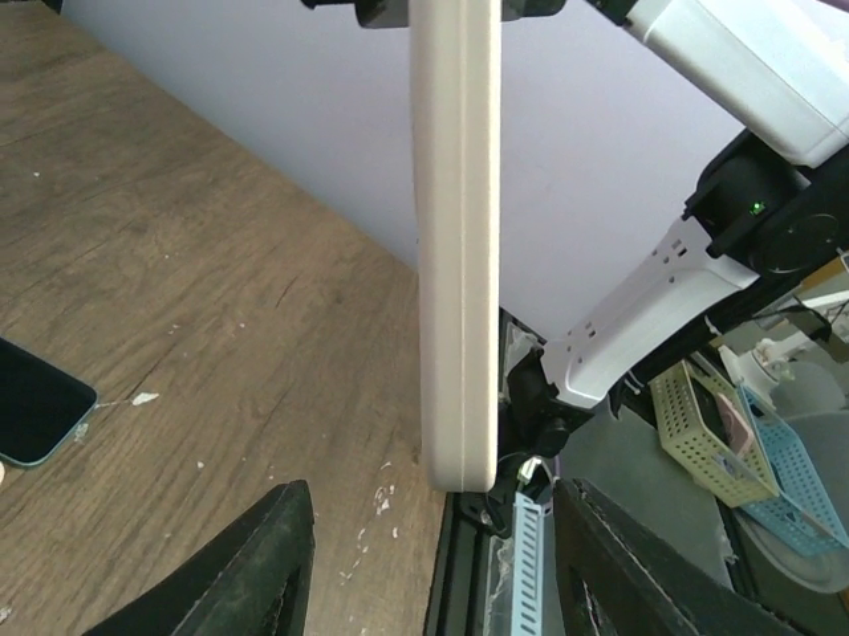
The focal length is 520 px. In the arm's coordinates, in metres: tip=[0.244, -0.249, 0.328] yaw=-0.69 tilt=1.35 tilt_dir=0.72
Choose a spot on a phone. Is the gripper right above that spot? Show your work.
Phone: at (45, 403)
Going straight down, the gripper lands at: (433, 511)
Gap right in the picture ~ -0.115 m
Gap up in the picture ~ 0.185 m
Picture right, in the arm's axes = (cos(yaw), sin(yaw)) = (cos(-0.69), sin(-0.69)) = (0.771, -0.637)
Picture up, in the arm's axes = (-sin(yaw), cos(yaw)) = (0.637, 0.771)
Move = gap right * picture right + gap up * picture up = -0.115 * (0.771, -0.637) + 0.185 * (0.637, 0.771) = (0.029, 0.216) m
Target = tip + move = (0.244, -0.249) + (0.029, 0.216) = (0.273, -0.033) m
Length of the move = sqrt(0.029**2 + 0.216**2) = 0.218 m
Lined up (within 0.02 m)? 0.218 >= 0.02, so no
